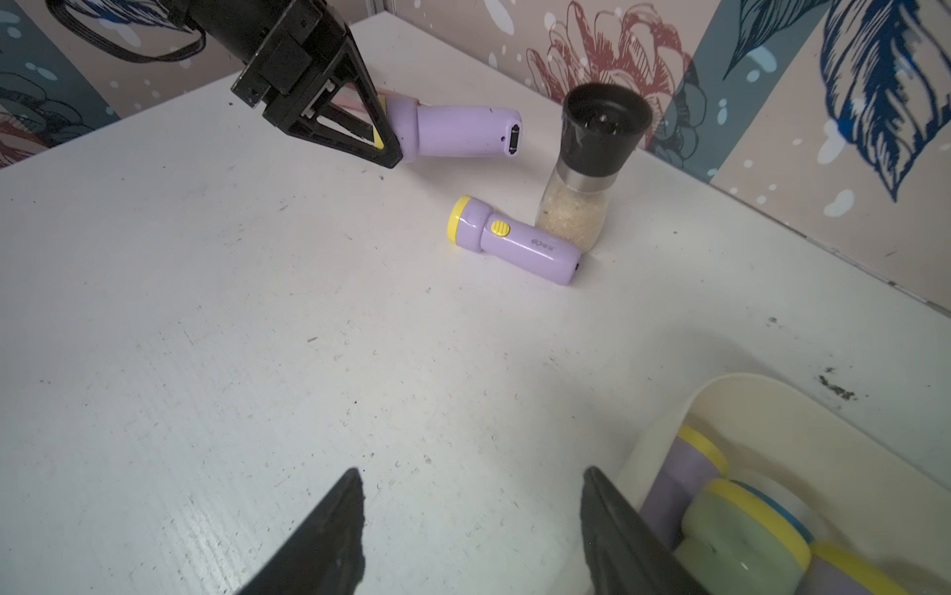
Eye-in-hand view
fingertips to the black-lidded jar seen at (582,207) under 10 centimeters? No.
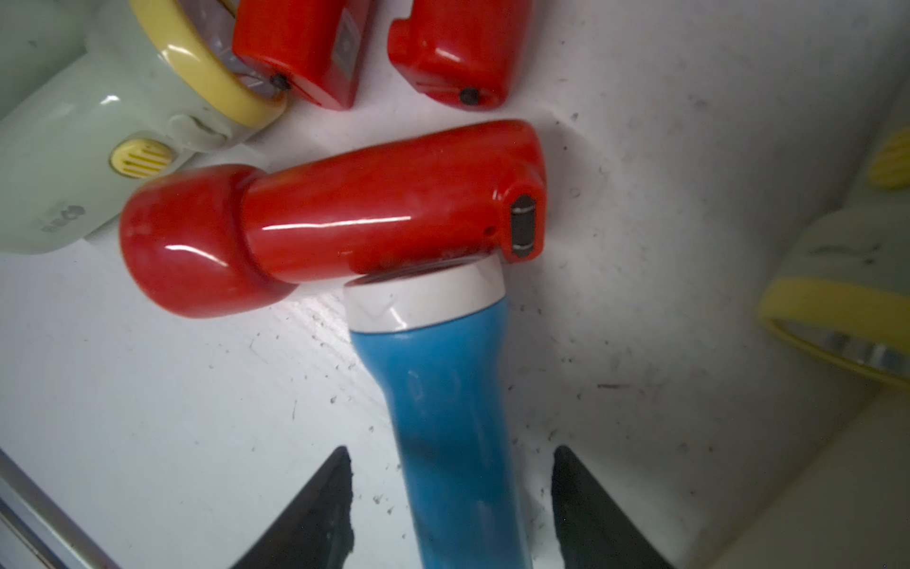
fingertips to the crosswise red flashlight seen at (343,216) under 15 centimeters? Yes.
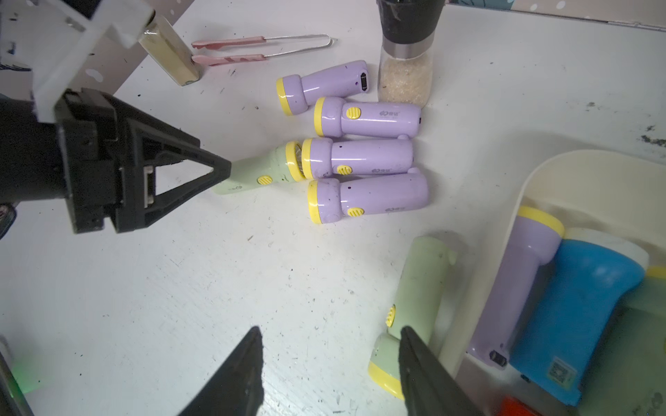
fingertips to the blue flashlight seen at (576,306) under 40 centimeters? Yes.
